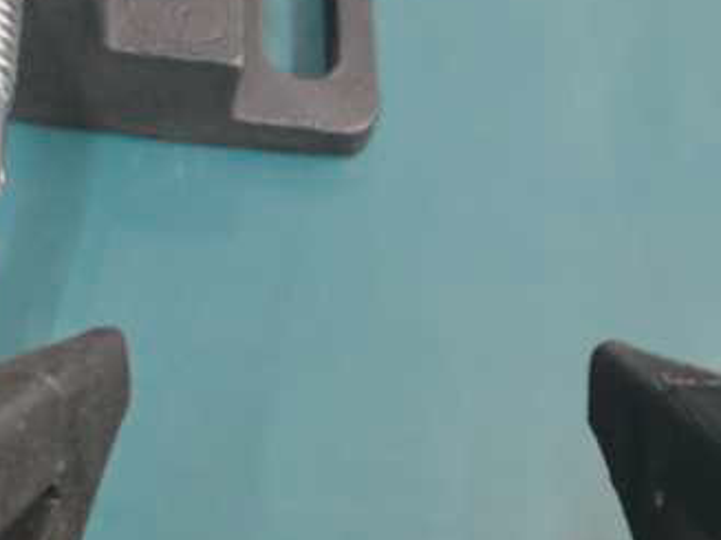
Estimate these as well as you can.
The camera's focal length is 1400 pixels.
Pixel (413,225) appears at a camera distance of 300 mm.
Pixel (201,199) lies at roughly 288 mm from the camera.
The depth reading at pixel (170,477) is 256 mm.
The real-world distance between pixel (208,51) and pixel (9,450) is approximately 160 mm.
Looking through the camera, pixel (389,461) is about 270 mm away.
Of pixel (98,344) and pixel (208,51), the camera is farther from pixel (208,51).
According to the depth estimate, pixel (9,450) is 124 mm from the camera.
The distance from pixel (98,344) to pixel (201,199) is 137 mm.
